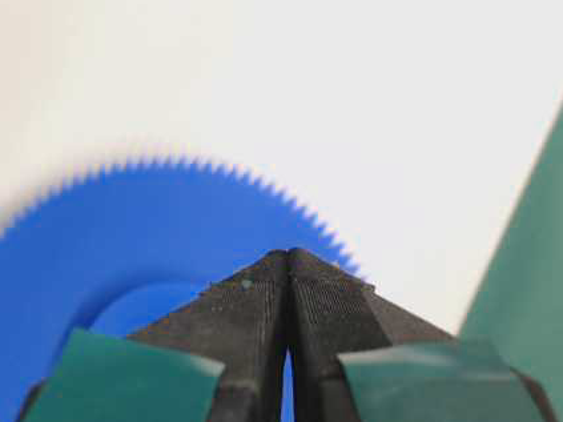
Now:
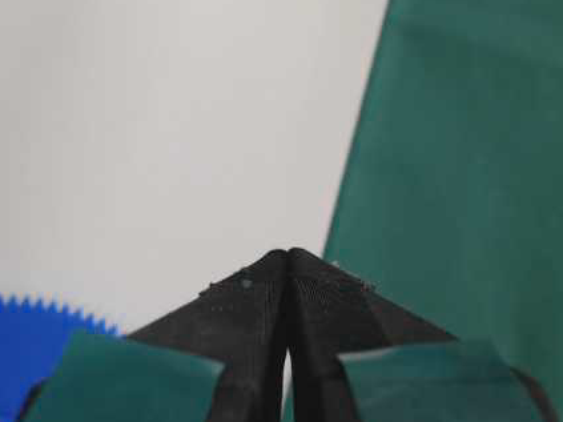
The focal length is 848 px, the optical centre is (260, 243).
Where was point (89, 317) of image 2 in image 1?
[293, 202]
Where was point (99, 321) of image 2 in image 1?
[301, 208]
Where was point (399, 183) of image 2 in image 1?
out of view
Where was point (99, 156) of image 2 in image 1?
[325, 31]
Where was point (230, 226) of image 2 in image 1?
[446, 132]
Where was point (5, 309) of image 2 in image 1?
[216, 180]
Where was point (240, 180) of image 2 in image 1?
[464, 83]
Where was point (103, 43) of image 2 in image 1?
out of view
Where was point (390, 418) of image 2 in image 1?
on the gripper
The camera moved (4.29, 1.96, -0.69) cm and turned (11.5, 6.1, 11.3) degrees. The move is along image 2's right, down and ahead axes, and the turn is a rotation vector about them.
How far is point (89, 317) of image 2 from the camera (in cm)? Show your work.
In image 1: (293, 202)
Lens distortion: small
Corrected for the turn = (293, 202) rotated by (-11.5, -6.1, -11.3) degrees = (211, 376)
Parallax in x = 211 - 89 = 122 px
Pixels from centre = 211 - 260 = -49 px
Depth = (focal length * move right - pixels from centre * move ahead) / parallax = (848 * 4.29 - (-49) * (-0.69)) / 122 = (3637.92 - 33.81) / 122 = 3604.11 / 122 = 29.5 cm
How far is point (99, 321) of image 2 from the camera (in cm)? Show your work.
In image 1: (301, 208)
Lens distortion: small
Corrected for the turn = (301, 208) rotated by (-11.5, -6.1, -11.3) degrees = (220, 380)
Parallax in x = 220 - 99 = 121 px
Pixels from centre = 220 - 260 = -40 px
Depth = (focal length * move right - pixels from centre * move ahead) / parallax = (848 * 4.29 - (-40) * (-0.69)) / 121 = (3637.92 - 27.6) / 121 = 3610.32 / 121 = 29.8 cm
